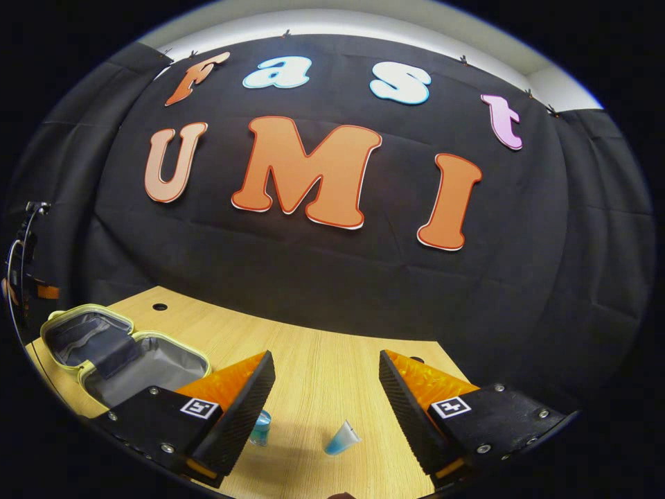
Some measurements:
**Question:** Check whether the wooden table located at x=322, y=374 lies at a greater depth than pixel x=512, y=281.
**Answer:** No.

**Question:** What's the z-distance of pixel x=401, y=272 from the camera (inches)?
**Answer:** The depth is 22.6 in.

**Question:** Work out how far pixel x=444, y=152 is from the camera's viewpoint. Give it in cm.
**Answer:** Close to 49.8 cm.

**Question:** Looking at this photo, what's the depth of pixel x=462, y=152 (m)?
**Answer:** Somewhere near 0.495 m.

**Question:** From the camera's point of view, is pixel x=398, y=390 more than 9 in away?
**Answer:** No.

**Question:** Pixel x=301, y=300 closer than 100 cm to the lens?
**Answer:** Yes.

